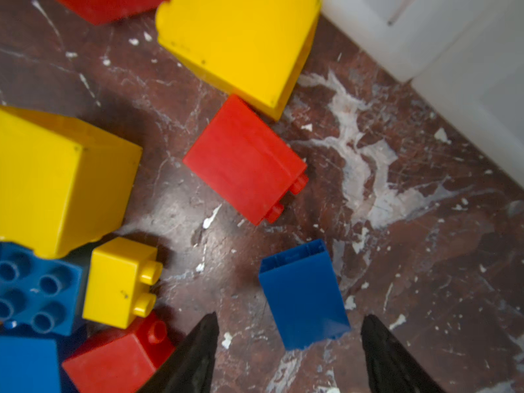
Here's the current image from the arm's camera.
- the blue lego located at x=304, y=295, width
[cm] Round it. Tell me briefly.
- The blue lego located at x=304, y=295 is roughly 3cm across.
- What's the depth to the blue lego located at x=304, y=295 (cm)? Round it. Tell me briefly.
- Seen from the camera, the blue lego located at x=304, y=295 lies at a depth of 10cm.
